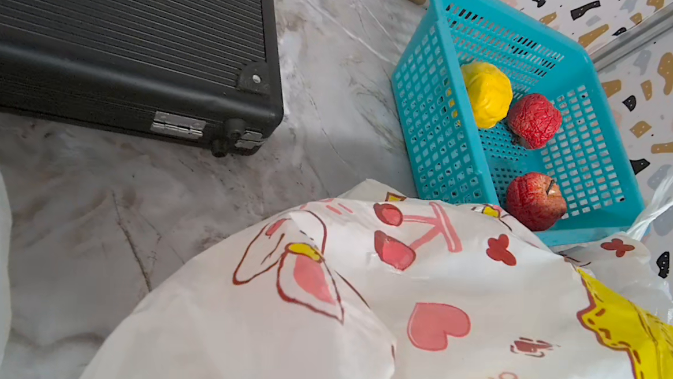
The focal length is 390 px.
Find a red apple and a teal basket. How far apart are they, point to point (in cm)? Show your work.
Red apple: at (535, 200), depth ≈ 46.4 cm
Teal basket: at (465, 162), depth ≈ 34.2 cm
Difference in the image plane ≈ 12.7 cm
Depth difference = 46.4 - 34.2 = 12.2 cm
Straight-line distance = √(difference in the image plane² + depth difference²) = √(12.7² + 12.2²) = 17.6 cm
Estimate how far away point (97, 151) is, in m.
0.257
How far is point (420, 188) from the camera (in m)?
0.408
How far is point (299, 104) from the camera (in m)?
0.367
